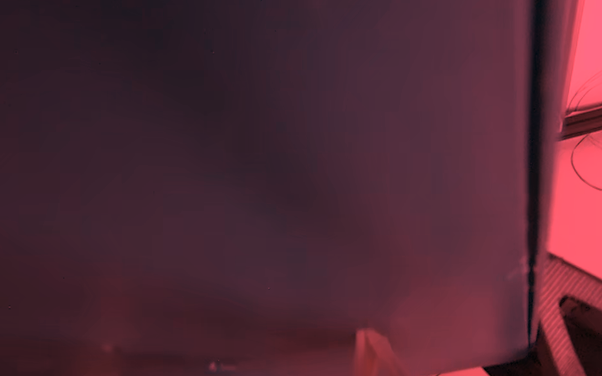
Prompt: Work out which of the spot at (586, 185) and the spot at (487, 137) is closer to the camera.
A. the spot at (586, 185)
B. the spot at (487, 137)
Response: B

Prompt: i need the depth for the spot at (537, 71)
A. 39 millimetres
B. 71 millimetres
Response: A

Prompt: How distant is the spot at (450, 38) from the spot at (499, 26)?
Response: 5 millimetres.

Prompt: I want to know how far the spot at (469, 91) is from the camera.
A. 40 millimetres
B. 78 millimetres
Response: A

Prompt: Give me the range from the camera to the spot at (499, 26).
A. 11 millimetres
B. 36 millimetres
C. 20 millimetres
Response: B

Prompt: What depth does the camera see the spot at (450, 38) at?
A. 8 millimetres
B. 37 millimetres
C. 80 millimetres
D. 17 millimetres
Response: B

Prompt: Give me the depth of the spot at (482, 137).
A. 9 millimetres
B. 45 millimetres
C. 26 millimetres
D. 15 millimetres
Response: B

